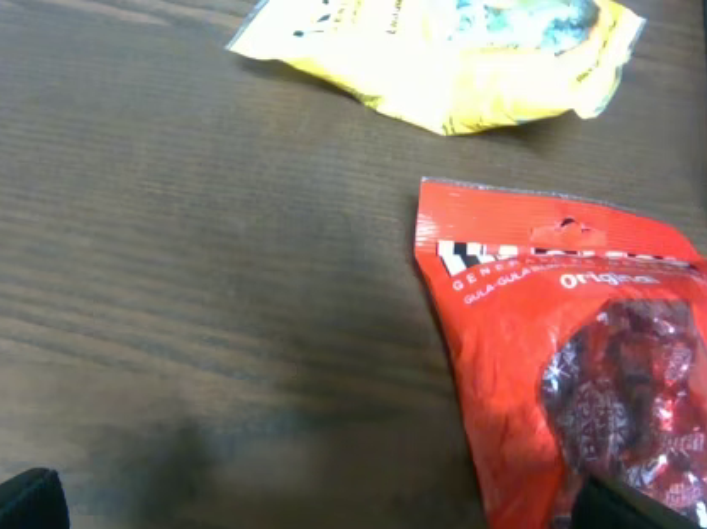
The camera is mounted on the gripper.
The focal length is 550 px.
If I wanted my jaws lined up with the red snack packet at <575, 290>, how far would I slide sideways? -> Right by 7.9 centimeters.
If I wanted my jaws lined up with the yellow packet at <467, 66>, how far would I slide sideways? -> Right by 6.4 centimeters.
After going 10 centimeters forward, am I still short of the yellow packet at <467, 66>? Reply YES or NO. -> YES.
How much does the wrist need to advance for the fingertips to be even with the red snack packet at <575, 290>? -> 7.9 centimeters.
